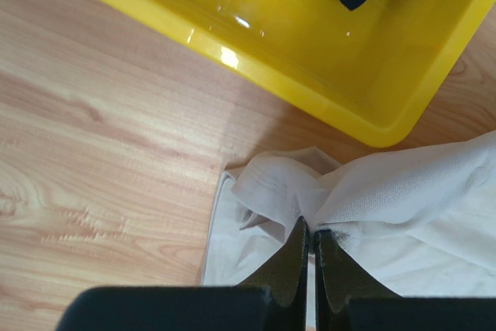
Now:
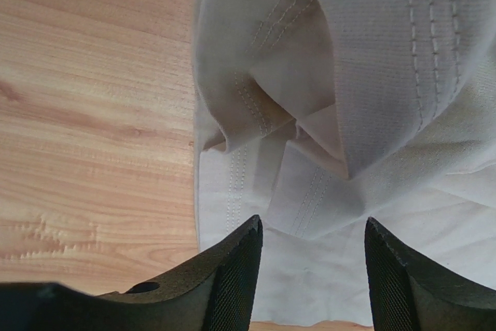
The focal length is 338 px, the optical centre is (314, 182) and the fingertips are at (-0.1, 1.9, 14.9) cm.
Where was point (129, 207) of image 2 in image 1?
[155, 208]
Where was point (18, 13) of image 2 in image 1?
[118, 68]
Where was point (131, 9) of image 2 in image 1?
[192, 74]
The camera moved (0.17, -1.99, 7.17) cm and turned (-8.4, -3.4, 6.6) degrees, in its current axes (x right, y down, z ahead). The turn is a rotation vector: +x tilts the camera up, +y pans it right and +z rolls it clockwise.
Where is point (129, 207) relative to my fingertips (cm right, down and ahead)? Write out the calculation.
Same point in image 1: (155, 208)
Lens distortion: small
With the camera's turn undone = (155, 208) rotated by (8.4, 3.4, -6.6) degrees = (181, 175)
Disparity in x = 181 - 129 = 52 px
Pixels from centre = 181 - 314 = -133 px
Depth = (focal length * move right - pixels from centre * move ahead) / disparity = (338 * 0.17 - (-133) * 7.17) / 52 = (57.46 - (-953.61)) / 52 = 1011.07 / 52 = 19.4 cm
Right of the camera = (x - centre x) * depth / focal length = (129 - 314) * 19.4 / 338 = -10.6 cm
Down from the camera = (y - centre y) * depth / focal length = (207 - 182) * 19.4 / 338 = 1.4 cm
Offset = (right, down, depth) - fingertips = (-10.6, 1.4, 19.4) - (-0.1, 1.9, 14.9) = (-10.5, -0.5, 4.5) cm
Would closing now pinch that exact spot? no
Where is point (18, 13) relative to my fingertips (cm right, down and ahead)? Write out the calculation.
Same point in image 1: (118, 68)
Lens distortion: small
With the camera's turn undone = (118, 68) rotated by (8.4, 3.4, -6.6) degrees = (119, 38)
Disparity in x = 119 - 18 = 101 px
Pixels from centre = 119 - 314 = -195 px
Depth = (focal length * move right - pixels from centre * move ahead) / disparity = (338 * 0.17 - (-195) * 7.17) / 101 = (57.46 - (-1398.15)) / 101 = 1455.61 / 101 = 14.4 cm
Right of the camera ≈ -12.8 cm
Down from the camera ≈ -7.2 cm
Offset = (right, down, depth) - fingertips = (-12.8, -7.2, 14.4) - (-0.1, 1.9, 14.9) = (-12.7, -9.1, -0.5) cm
Would closing now pinch that exact spot? no
